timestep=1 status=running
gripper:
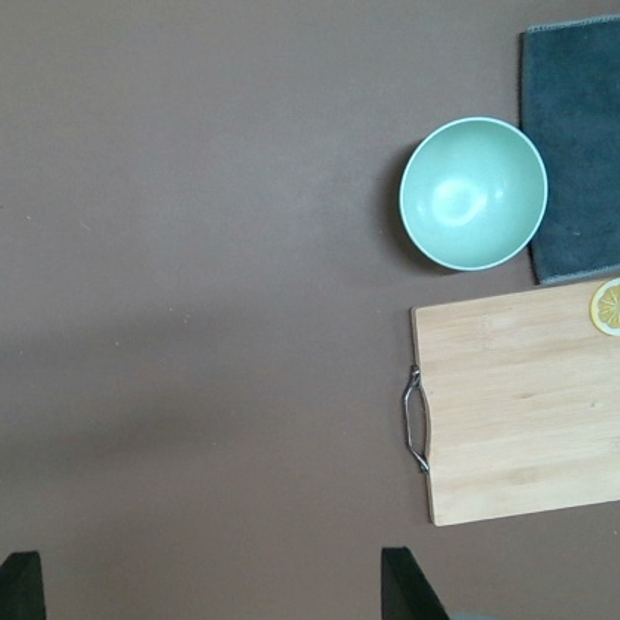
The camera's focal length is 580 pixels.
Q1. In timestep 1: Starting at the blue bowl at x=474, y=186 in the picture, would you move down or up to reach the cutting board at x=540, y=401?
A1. down

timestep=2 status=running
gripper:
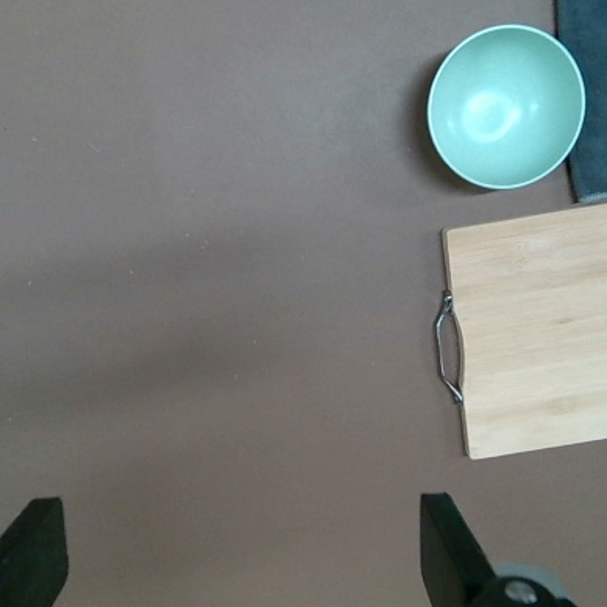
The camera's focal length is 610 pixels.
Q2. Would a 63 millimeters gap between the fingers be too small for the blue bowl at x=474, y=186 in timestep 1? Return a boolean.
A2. true

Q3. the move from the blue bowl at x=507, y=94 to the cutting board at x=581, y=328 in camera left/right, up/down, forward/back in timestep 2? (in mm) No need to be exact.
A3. right by 87, down by 214, forward by 43

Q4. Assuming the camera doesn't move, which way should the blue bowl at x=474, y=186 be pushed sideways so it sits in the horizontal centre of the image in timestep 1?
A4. left

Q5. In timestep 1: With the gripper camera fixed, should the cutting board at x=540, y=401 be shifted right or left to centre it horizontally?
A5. left

